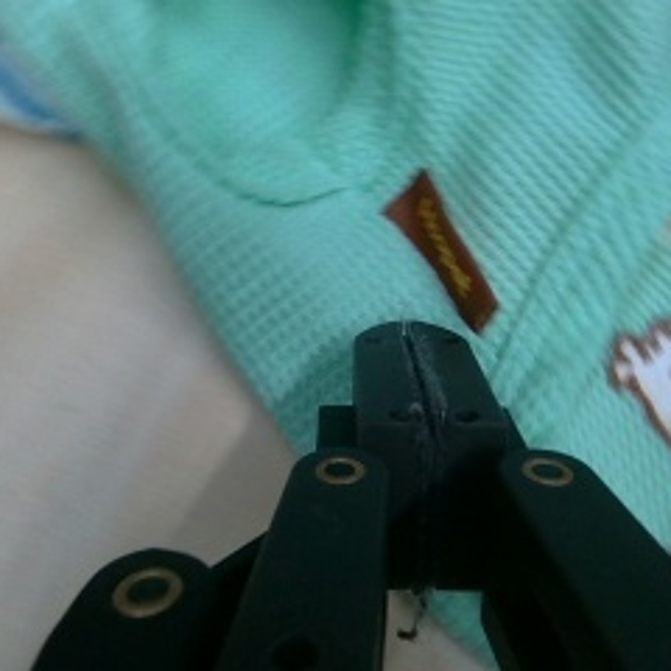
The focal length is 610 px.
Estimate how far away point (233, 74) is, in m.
0.112
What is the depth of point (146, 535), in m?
0.106
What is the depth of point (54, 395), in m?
0.111
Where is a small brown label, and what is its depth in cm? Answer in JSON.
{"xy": [440, 250], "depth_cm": 10.0}
